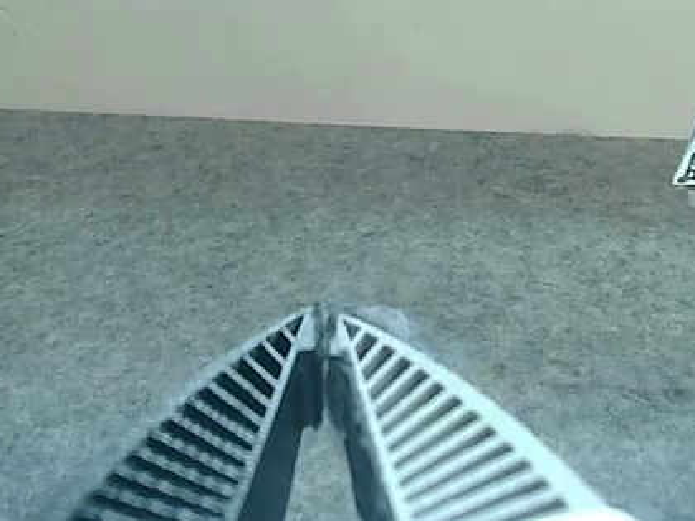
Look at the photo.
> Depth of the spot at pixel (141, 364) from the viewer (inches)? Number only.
12.3
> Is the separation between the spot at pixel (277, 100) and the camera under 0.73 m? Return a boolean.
True
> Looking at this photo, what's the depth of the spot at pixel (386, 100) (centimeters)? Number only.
46.8
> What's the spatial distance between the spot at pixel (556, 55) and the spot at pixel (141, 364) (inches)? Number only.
11.4
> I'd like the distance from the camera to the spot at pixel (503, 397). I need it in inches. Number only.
11.3
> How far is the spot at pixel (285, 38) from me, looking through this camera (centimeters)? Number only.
45.7
